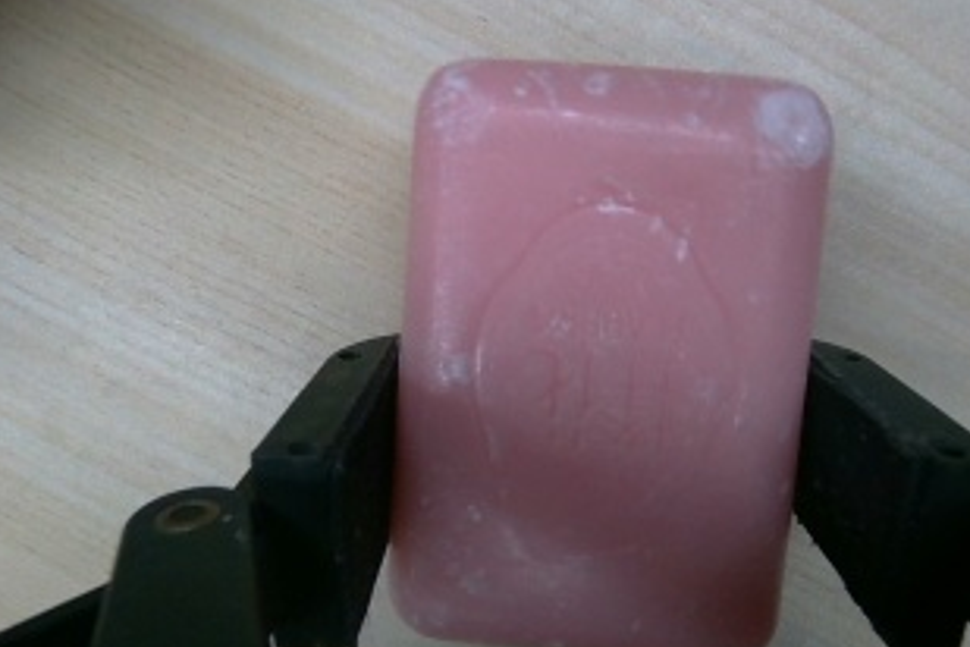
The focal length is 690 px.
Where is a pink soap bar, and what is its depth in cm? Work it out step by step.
Location: (619, 193)
Edges: (403, 342), (804, 378)
Size in the image = sqrt((804 - 403)^2 + (378 - 342)^2) = 403 px
Physical size: about 4.8 cm
Distance from the camera = focal length * physical size / size in the image = 690 * 4.8 / 403 = 8.2 cm
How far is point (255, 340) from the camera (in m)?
0.12
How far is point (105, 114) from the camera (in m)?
0.11
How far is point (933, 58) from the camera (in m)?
0.11
